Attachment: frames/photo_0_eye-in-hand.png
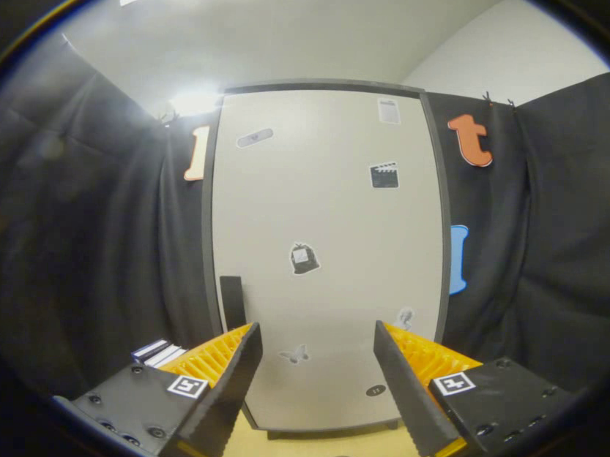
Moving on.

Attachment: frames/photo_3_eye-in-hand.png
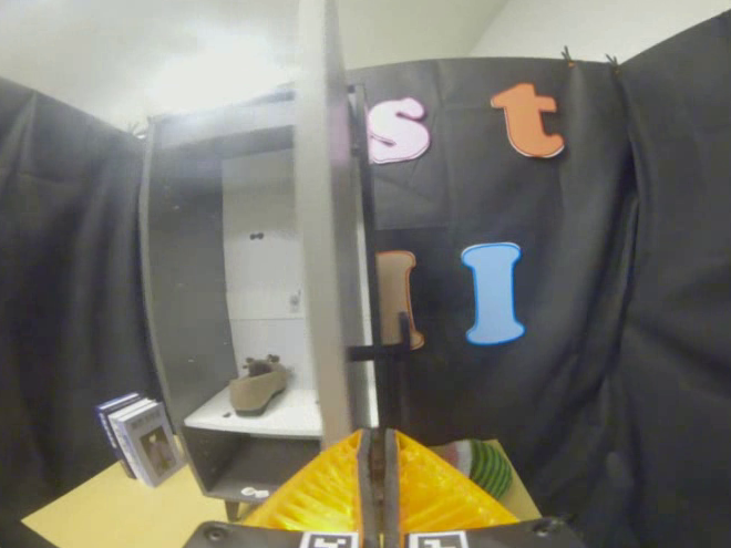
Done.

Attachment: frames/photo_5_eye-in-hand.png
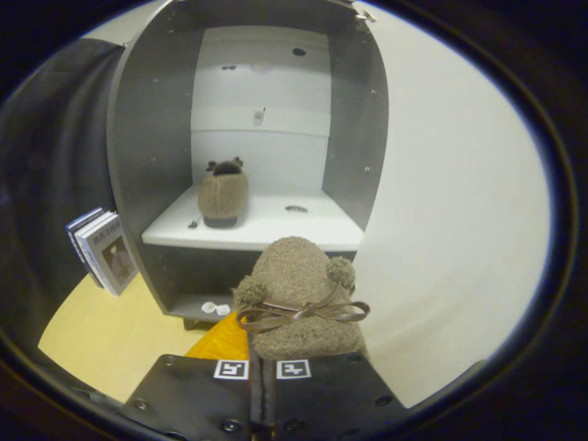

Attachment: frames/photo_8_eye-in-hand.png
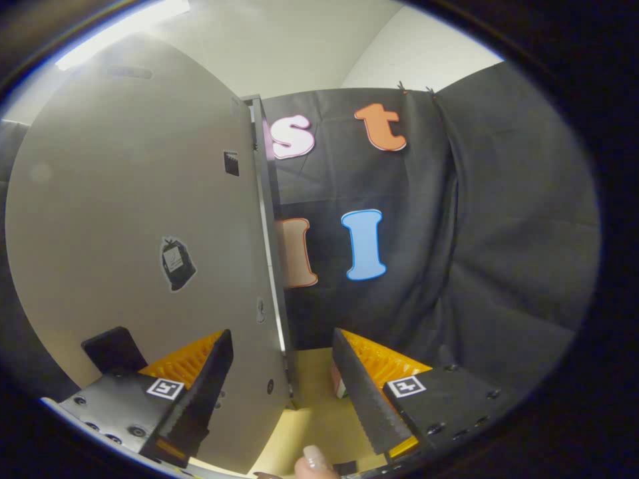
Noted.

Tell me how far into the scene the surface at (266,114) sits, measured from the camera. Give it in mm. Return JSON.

{"answer_mm": 950}

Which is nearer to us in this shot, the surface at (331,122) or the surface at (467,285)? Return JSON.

{"answer": "surface at (467,285)"}

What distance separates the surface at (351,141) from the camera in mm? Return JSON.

{"answer_mm": 910}

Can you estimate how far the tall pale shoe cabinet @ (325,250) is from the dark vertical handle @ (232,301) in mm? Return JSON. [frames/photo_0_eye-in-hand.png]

{"answer_mm": 151}

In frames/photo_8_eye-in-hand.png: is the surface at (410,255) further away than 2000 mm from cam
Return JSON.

{"answer": false}

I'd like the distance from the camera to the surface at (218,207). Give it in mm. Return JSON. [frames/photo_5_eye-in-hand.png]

{"answer_mm": 245}

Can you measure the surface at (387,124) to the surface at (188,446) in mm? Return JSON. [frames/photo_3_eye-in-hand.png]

{"answer_mm": 287}

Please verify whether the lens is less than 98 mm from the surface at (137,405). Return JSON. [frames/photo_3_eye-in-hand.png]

{"answer": false}

